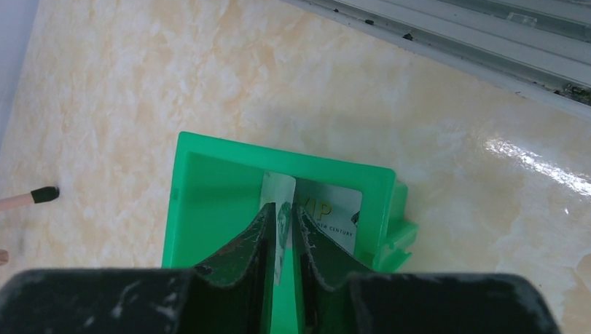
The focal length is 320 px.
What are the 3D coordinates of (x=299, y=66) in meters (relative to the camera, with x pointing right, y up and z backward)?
(0.003, 0.073, -0.227)

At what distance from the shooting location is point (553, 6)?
17.1 centimetres

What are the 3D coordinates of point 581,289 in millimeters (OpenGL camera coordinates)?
(133, -57, -146)

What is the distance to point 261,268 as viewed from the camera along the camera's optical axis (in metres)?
0.09

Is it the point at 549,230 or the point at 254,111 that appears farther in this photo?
the point at 254,111

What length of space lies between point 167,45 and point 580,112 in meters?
0.32

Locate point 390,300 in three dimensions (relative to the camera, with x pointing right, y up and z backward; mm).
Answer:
(9, -13, -32)

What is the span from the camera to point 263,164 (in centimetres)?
14.4

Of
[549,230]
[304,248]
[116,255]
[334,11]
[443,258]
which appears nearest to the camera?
[304,248]

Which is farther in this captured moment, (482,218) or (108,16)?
(108,16)

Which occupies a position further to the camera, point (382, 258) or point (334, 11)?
point (334, 11)

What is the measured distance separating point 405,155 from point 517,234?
0.225 feet

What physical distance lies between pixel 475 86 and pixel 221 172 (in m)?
0.15

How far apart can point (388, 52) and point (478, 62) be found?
0.167ft

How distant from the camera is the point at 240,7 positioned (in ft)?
0.84

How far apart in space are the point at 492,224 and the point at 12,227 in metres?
0.64

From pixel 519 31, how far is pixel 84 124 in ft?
1.44

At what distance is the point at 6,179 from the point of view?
1.646 feet

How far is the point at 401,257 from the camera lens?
174 millimetres

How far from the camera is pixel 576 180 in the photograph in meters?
0.15

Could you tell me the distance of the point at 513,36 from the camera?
0.583 feet

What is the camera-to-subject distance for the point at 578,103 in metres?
0.16

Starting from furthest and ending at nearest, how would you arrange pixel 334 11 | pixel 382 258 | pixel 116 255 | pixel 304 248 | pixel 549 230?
pixel 116 255, pixel 334 11, pixel 549 230, pixel 382 258, pixel 304 248
